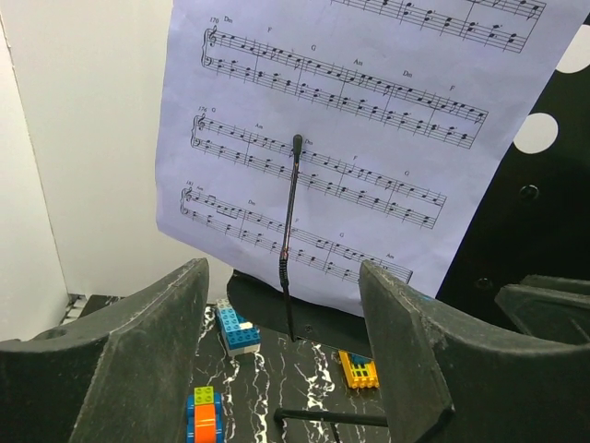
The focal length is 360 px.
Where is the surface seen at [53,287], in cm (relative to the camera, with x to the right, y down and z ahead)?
(-49.6, 13.3, 75.4)

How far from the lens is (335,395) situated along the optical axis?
2.286ft

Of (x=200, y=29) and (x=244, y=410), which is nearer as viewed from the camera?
(x=200, y=29)

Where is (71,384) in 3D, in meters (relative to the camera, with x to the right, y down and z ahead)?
(-0.033, 0.024, 0.054)

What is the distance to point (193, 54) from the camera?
0.220 meters

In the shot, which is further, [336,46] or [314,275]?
[314,275]

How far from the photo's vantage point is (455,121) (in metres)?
0.199

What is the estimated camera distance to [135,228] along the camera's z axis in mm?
746

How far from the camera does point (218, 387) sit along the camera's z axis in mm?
678

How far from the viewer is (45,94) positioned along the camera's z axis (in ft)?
1.958

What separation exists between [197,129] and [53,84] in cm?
51.0

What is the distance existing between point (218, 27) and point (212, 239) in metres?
0.140

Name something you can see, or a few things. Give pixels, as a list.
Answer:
- thin retaining wire (287,231)

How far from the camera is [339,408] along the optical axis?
0.675m

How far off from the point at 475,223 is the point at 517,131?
5.8cm

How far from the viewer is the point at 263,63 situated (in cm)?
21.0

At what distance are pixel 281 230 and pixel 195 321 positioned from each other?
0.408ft

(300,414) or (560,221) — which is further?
(300,414)
